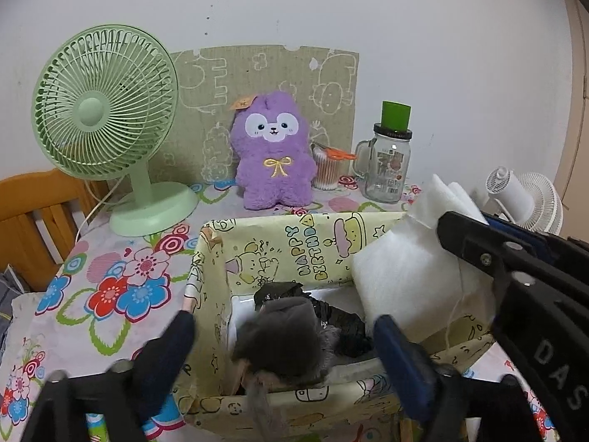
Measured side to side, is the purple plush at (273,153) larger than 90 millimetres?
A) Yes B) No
A
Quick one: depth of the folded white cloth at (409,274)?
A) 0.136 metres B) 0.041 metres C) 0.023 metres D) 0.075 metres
A
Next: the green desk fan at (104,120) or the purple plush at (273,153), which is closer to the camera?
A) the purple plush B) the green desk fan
B
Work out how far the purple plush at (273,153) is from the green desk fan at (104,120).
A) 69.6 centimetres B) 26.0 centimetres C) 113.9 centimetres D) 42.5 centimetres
B
